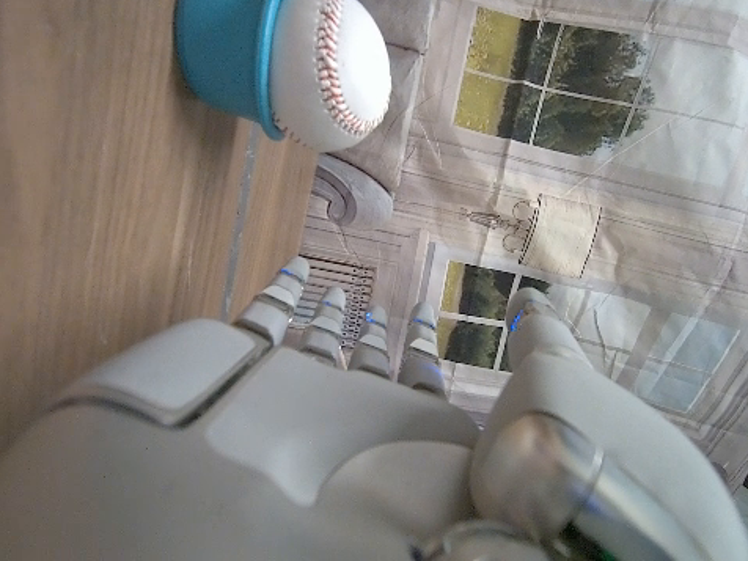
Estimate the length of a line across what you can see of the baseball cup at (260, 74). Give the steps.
Physical size: about 10.3 cm
Edge pixels: (181, 74), (390, 74)
Size in the image = 390 - 181 = 209 px
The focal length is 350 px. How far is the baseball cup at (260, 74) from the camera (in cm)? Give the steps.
Distance from the camera = focal length * physical size / size in the image = 350 * 10.3 / 209 = 17.2 cm
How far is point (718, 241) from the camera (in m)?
0.549
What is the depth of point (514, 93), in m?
0.531
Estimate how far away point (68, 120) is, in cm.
11.8
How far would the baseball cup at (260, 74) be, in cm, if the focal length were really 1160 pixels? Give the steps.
Distance from the camera = focal length * physical size / size in the image = 1160 * 10.3 / 209 = 57.2 cm
